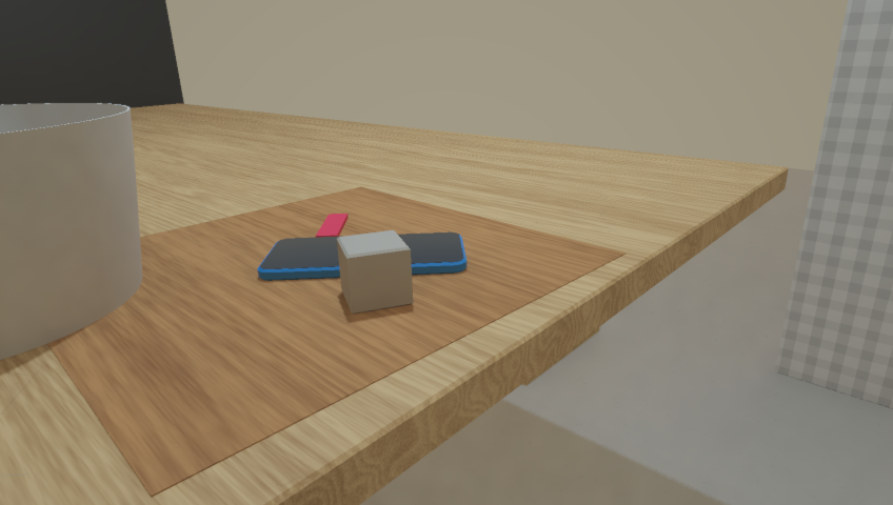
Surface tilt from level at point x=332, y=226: 0 deg
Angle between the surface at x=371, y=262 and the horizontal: 90 deg
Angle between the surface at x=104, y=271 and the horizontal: 82 deg
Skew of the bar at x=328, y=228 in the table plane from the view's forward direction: 1 deg
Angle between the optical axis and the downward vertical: 70 deg
